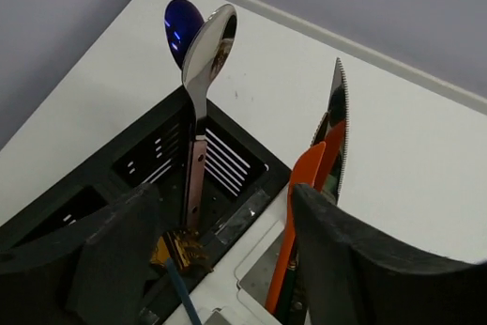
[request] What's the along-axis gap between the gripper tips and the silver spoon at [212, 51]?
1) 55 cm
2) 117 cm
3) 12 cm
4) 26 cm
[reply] 3
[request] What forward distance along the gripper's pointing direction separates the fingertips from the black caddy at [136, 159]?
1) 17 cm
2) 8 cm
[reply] 2
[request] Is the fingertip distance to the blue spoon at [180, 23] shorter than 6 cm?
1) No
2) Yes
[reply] 1
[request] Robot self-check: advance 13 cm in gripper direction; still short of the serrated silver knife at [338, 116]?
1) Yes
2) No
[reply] 2
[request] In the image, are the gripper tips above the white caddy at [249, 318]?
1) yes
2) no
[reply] 1
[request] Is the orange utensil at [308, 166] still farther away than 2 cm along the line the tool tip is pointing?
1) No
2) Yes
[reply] 2
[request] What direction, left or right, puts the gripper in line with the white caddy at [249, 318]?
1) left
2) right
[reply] 2
